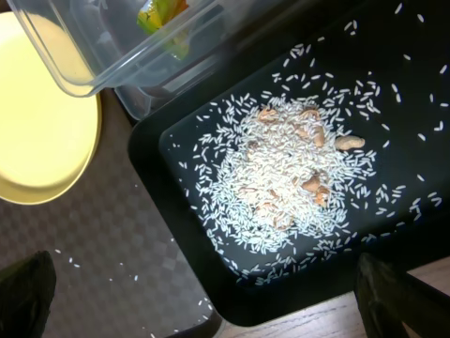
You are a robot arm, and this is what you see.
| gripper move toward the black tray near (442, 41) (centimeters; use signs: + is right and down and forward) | (+17, -6, +16) |
